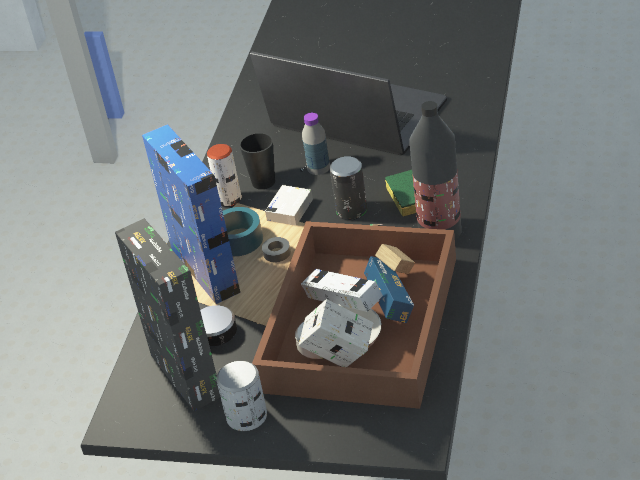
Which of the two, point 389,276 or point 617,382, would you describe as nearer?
point 389,276

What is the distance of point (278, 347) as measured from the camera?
244.0 centimetres

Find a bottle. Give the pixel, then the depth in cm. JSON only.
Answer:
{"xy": [315, 145], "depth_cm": 280.8}

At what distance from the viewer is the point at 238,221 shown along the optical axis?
2735mm

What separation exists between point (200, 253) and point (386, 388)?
47.5 cm

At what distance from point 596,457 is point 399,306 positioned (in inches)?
46.55

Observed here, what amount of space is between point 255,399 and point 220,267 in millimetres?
352

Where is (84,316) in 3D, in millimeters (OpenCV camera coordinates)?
(-721, 234, 3992)

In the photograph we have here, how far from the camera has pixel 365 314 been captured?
2457 millimetres

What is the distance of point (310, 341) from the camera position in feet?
7.48

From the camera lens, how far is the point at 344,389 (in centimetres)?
231.5

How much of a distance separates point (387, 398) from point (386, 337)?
17.0cm

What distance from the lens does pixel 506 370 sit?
141.85 inches

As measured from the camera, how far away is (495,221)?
161.11 inches

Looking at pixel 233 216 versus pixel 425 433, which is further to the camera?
pixel 233 216

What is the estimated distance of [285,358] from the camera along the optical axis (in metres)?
2.43

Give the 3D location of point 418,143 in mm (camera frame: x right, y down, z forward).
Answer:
(188, -184, 2489)

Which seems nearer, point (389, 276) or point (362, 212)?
point (389, 276)
